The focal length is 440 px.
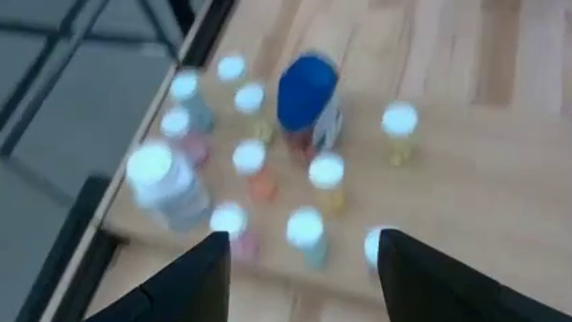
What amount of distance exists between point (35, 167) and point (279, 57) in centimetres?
142.5

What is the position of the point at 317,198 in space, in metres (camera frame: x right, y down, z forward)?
(0.027, 0.033, 0.392)

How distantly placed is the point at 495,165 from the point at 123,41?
1.813 meters

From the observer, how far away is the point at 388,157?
40.1cm

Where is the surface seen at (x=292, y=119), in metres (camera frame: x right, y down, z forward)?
(0.005, -0.032, 0.351)

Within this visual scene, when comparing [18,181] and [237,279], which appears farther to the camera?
[18,181]

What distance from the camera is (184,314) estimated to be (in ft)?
0.216

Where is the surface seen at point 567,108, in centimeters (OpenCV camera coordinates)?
(27.8, -5.1, 44.6)

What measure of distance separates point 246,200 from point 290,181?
43 mm

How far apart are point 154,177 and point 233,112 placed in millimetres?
148

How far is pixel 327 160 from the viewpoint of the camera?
34.0cm

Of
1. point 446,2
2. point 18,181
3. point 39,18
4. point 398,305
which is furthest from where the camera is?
point 39,18

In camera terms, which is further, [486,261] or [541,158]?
[541,158]

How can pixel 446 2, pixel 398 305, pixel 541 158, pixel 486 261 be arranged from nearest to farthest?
1. pixel 398 305
2. pixel 486 261
3. pixel 541 158
4. pixel 446 2

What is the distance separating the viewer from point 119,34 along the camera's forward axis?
1903mm

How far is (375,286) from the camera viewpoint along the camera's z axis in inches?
13.61

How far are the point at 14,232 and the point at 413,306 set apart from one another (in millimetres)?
1716

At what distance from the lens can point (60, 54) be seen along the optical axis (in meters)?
1.910

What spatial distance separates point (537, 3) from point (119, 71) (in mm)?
1607

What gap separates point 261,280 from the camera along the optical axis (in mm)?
407

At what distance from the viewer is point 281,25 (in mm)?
575

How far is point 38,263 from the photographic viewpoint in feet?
4.589

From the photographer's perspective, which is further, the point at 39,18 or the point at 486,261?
the point at 39,18
